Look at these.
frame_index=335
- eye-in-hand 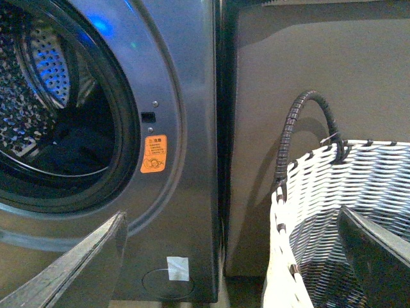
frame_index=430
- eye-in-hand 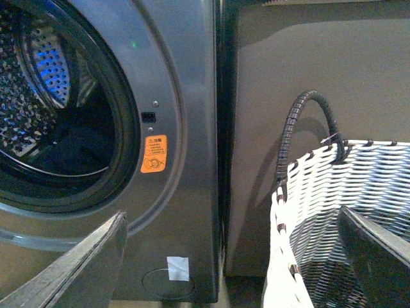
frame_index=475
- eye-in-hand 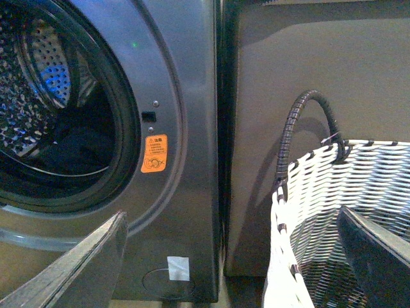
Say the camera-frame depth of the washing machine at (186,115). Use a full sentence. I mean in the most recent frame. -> Relative to the camera, the washing machine at (186,115) sits at a depth of 32.3 cm.
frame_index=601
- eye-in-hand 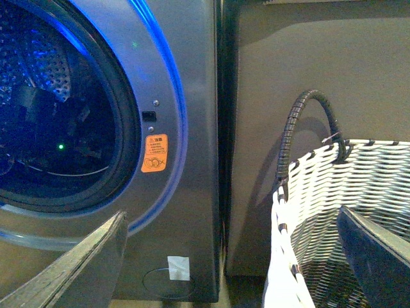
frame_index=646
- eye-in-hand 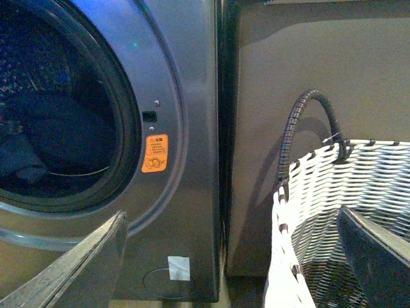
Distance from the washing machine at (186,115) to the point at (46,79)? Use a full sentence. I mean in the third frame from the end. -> The segment joining the point at (46,79) and the washing machine at (186,115) has a length of 68.3 cm.
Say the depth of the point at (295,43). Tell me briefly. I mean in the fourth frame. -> The point at (295,43) sits 29.1 cm from the camera.
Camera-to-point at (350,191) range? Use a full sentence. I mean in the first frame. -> The z-distance from the camera to the point at (350,191) is 37.2 cm.
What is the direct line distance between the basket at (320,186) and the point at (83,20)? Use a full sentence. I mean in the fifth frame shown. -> The distance from the basket at (320,186) to the point at (83,20) is 35.3 cm.
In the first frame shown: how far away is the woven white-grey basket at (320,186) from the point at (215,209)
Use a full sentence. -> The direct distance between the point at (215,209) and the woven white-grey basket at (320,186) works out to 16.0 cm.
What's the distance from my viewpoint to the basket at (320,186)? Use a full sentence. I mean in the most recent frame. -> From where the picture was taken, the basket at (320,186) is about 34.6 cm away.
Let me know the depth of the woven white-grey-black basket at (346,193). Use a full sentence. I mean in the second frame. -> The z-distance from the camera to the woven white-grey-black basket at (346,193) is 37.4 cm.
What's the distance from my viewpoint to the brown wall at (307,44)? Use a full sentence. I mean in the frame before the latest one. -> The brown wall at (307,44) appears at a camera distance of 29.1 cm.
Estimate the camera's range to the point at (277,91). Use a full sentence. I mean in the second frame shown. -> The point at (277,91) has a depth from the camera of 32.2 cm.
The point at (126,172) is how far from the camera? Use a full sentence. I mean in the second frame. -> From where the picture was taken, the point at (126,172) is about 38.1 cm away.
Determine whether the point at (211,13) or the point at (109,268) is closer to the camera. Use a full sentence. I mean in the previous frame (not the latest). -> When the point at (211,13) and the point at (109,268) are compared by distance to the camera, the closer is the point at (109,268).
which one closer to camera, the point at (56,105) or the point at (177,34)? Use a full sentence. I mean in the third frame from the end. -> Between the point at (177,34) and the point at (56,105), the nearer to the camera turns out to be the point at (177,34).
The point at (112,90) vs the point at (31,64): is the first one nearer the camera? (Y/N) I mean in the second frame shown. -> Y.
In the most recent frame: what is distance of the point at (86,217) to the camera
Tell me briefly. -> The depth of the point at (86,217) is 43.2 cm.
